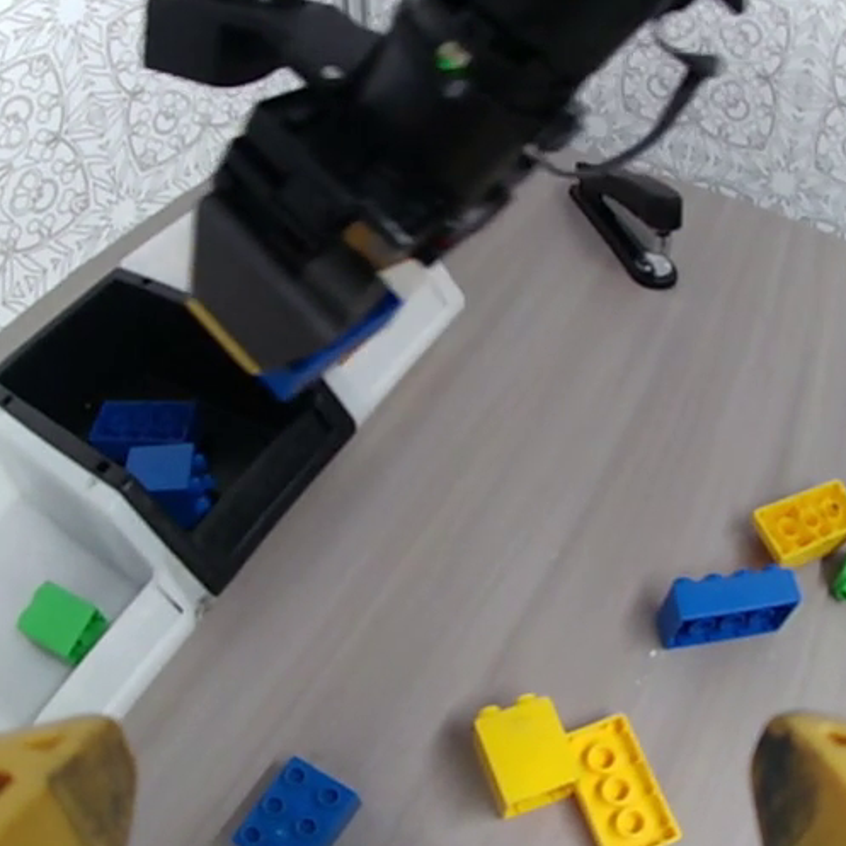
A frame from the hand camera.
Question: If the yellow lego at (809, 525) is towed to the left on screen, is it being pulled toward the blue lego at (307, 809)?
[A] no
[B] yes
Answer: [B] yes

Question: If this photo were rotated 90 degrees clockwise, would the green lego at (62, 622) end up nearer the top or bottom?
[A] bottom
[B] top
Answer: [B] top

Question: Suppose a fan blew on the green lego at (62, 622) from the side that faces away from the centre of the picture. Which way would it get pushed, right or left?
[A] right
[B] left
Answer: [A] right

Question: If this photo were flipped horizontally, left to right, would the blue lego at (307, 809) be on the right or left side of the yellow lego at (809, 525)?
[A] left
[B] right
Answer: [B] right

Question: If y grows downward from the top of the photo, does the blue lego at (307, 809) have a smaller y than the green lego at (62, 622)?
[A] no
[B] yes
Answer: [A] no

